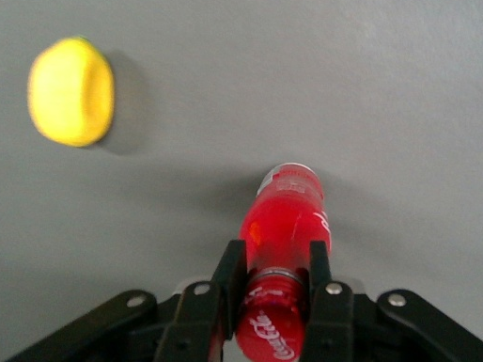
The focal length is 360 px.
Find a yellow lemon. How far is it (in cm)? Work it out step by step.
Location: (70, 85)
Opposite edges: (71, 38), (71, 145)
Apparent size = 145 - 38 = 107 px
Actual size: about 8.4 cm
Depth = focal length * actual size / apparent size = 360 * 8.4 / 107 = 28.3 cm
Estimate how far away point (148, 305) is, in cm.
10.5
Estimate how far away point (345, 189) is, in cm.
32.2
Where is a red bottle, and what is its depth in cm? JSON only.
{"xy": [287, 218], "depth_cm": 16.9}
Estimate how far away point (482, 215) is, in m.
0.322
